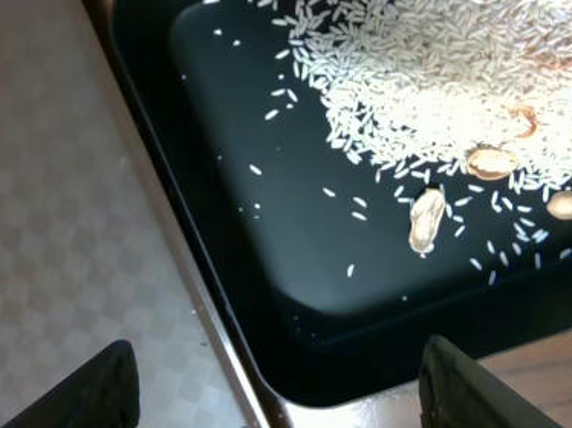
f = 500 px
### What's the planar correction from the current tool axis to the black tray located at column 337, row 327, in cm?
3.1 cm right and 7.9 cm down

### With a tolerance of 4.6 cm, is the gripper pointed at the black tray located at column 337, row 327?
no

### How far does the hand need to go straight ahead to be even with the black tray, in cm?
11.5 cm

